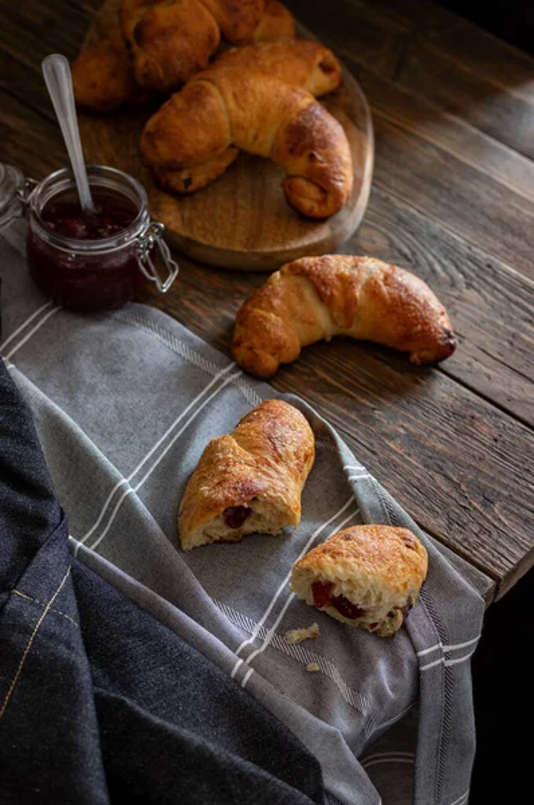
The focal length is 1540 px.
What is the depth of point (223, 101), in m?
0.997
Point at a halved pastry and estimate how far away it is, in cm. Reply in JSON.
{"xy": [248, 478], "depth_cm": 84.6}
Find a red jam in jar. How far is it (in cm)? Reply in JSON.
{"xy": [93, 240], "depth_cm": 92.2}
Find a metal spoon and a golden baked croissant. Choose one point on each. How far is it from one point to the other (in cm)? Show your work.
Metal spoon: at (67, 121), depth ≈ 92.3 cm
Golden baked croissant: at (340, 311), depth ≈ 94.1 cm
Difference in the image plane ≈ 19.9 cm
Depth difference = 94.1 - 92.3 = 1.8 cm
Straight-line distance = sqrt(difference in the image plane^2 + depth difference^2) = sqrt(19.9^2 + 1.8^2) = 20.0 cm
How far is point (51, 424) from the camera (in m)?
0.897
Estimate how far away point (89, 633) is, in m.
0.805
